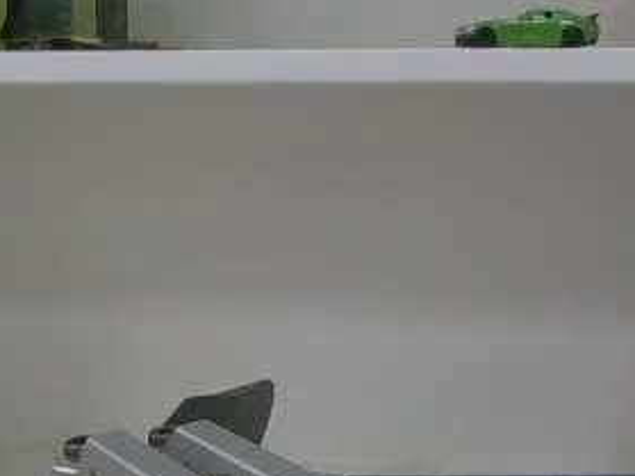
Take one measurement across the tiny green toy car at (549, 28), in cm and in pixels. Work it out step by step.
True size ≈ 7.9 cm
Endpoints: (460, 28), (599, 28)
Size in pixels = 599 - 460 = 139 px
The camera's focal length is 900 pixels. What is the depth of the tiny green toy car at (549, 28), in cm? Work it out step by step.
Distance = focal length * true size / size in pixels = 900 * 7.9 / 139 = 51.2 cm
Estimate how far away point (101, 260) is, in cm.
77.9
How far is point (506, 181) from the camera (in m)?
0.73
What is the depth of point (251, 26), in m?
0.74
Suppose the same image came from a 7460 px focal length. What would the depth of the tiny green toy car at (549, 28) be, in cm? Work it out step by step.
Distance = focal length * true size / size in pixels = 7460 * 7.9 / 139 = 424.0 cm
